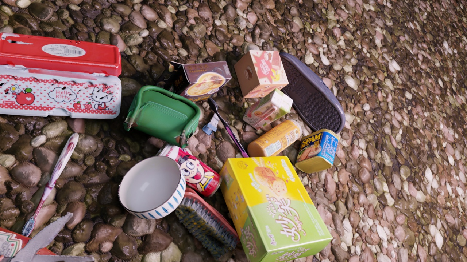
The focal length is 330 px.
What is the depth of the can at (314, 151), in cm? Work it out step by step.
Edges: (322, 129), (311, 173)
True size across the line of sight ≈ 11.3 cm
Size in pixels = √((322 − 311)² + (173 − 129)²) = 45 px
Distance from the camera = focal length × true size ÷ size in pixels = 330 × 11.3 ÷ 45 = 82.9 cm
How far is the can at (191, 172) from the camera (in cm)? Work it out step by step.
Edges: (161, 148), (217, 190)
True size across the line of sight ≈ 13.8 cm
Size in pixels = √((217 − 161)² + (190 − 148)²) = 70 px
Distance from the camera = focal length × true size ÷ size in pixels = 330 × 13.8 ÷ 70 = 65.1 cm
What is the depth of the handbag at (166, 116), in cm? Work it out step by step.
Edges: (130, 105), (197, 126)
True size across the line of sight ≈ 13.3 cm
Size in pixels = √((197 − 130)² + (126 − 105)²) = 70 px
Distance from the camera = focal length × true size ÷ size in pixels = 330 × 13.3 ÷ 70 = 62.7 cm
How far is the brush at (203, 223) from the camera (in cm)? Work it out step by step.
Edges: (183, 197), (234, 248)
True size across the line of sight ≈ 14.0 cm
Size in pixels = √((234 − 183)² + (248 − 197)²) = 72 px
Distance from the camera = focal length × true size ÷ size in pixels = 330 × 14.0 ÷ 72 = 64.2 cm
